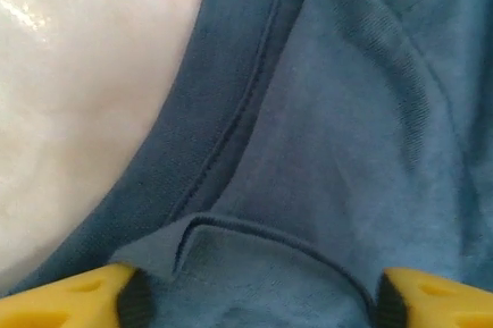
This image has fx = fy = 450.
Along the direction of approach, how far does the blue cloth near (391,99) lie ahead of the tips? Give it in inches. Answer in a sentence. The approach depth from the fingertips to the blue cloth near (391,99) is about 1.2 in.
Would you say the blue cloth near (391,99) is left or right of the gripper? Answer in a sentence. The blue cloth near (391,99) lies to the gripper's right.
